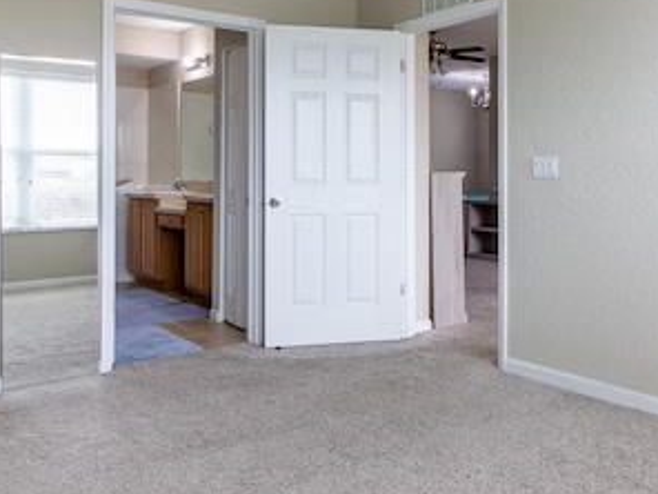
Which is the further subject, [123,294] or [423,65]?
[123,294]

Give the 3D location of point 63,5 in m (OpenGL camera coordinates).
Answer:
(-1.36, 1.27, -3.80)

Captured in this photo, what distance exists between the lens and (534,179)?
3.49 metres

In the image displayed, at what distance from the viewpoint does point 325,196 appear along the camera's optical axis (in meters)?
4.36

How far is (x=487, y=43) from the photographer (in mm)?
7136

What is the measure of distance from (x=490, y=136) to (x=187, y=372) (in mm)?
7240

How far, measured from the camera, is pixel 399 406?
3.18 metres

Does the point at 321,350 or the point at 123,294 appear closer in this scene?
the point at 321,350

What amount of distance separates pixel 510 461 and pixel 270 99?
2711 millimetres

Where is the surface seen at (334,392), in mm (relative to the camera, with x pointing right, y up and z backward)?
(46, -718, -3430)

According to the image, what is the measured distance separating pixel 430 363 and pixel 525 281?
750mm

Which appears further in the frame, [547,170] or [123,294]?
[123,294]

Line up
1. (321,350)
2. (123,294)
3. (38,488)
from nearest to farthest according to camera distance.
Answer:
(38,488), (321,350), (123,294)

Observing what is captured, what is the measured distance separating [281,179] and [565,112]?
1816 millimetres

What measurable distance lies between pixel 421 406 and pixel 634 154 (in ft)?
5.02

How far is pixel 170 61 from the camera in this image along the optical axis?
7.13 m

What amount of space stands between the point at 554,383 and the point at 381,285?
4.59ft

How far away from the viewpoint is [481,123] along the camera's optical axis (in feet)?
33.5

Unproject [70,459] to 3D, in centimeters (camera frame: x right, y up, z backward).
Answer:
(-93, -78, -274)

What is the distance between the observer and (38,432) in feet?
10.1

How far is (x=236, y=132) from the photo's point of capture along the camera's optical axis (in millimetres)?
4929

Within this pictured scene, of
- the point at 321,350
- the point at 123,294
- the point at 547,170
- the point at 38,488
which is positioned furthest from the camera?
the point at 123,294

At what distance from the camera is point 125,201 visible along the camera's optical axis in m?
6.27
